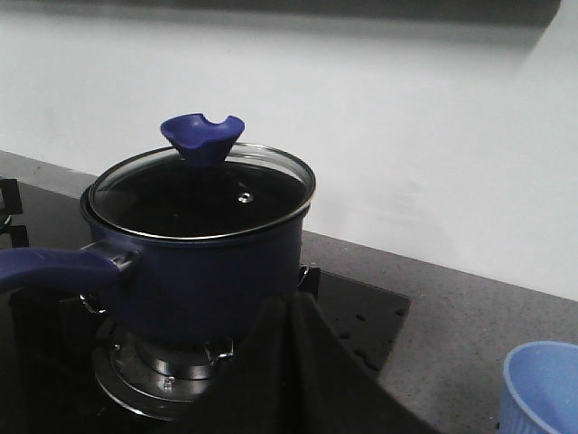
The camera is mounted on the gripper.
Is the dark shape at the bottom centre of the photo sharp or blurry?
Blurry
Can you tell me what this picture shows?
A dark blue pot with a glass lid and a blue knob sits on a black stove set in a grey counter, with a light blue cup partly visible at the right.
Camera distance of the pot seen at (209, 272) (centimetres)?
From where the picture was taken, the pot seen at (209, 272) is about 27.9cm away.
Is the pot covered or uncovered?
Covered with a lid
If I'm looking through this camera, how far away is the spot at (102, 306) (centimetres)?
Measured from the camera, the spot at (102, 306) is 35.6cm away.
